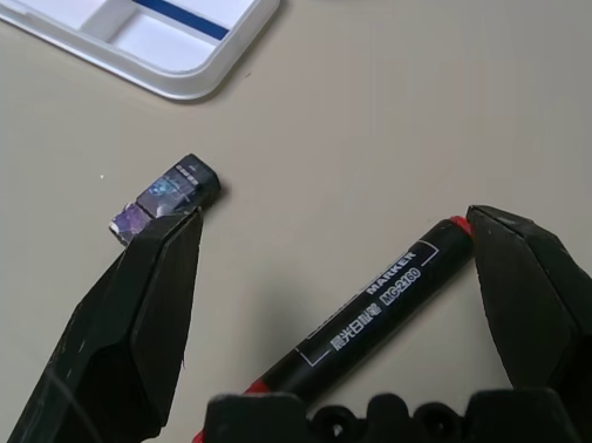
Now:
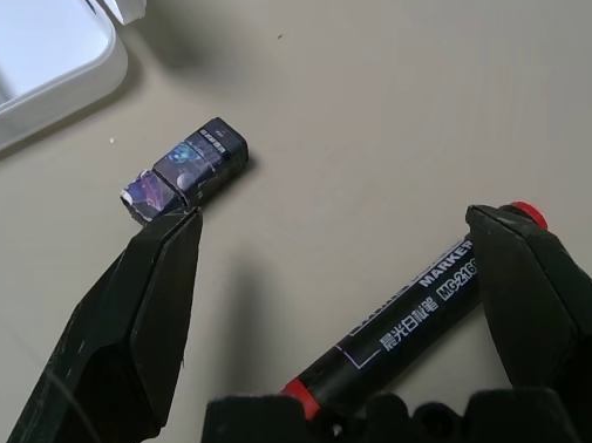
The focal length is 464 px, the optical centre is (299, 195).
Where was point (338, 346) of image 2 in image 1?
[296, 348]
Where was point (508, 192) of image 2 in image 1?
[448, 209]
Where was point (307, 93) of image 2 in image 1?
[272, 127]
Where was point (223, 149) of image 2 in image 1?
[196, 182]
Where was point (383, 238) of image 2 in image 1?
[338, 253]
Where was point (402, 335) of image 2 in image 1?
[350, 337]
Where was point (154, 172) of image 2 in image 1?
[136, 205]
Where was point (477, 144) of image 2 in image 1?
[422, 167]
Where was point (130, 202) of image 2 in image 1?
[117, 231]
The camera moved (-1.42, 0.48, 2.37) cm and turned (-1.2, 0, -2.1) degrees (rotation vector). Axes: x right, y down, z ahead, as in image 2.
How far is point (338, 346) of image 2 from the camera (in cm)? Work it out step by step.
Same point in image 1: (296, 348)
Lens distortion: small
With the camera's turn undone = (296, 348) rotated by (1.2, 0, 2.1) degrees = (291, 337)
Parallax in x = 291 - 338 = -47 px
Pixels from centre = 291 - 299 = -8 px
Depth = (focal length · move right - pixels from centre · move ahead) / parallax = (464 · (-1.42) - (-8) · 2.37) / (-47) = (-658.88 - (-18.96)) / (-47) = -639.92 / (-47) = 13.6 cm
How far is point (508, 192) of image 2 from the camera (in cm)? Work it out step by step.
Same point in image 1: (448, 209)
Lens distortion: small
With the camera's turn undone = (448, 209) rotated by (1.2, 0, 2.1) degrees = (447, 205)
Parallax in x = 447 - 508 = -61 px
Pixels from centre = 447 - 299 = 148 px
Depth = (focal length · move right - pixels from centre · move ahead) / parallax = (464 · (-1.42) - 148 · 2.37) / (-61) = (-658.88 - 350.76) / (-61) = -1009.64 / (-61) = 16.6 cm
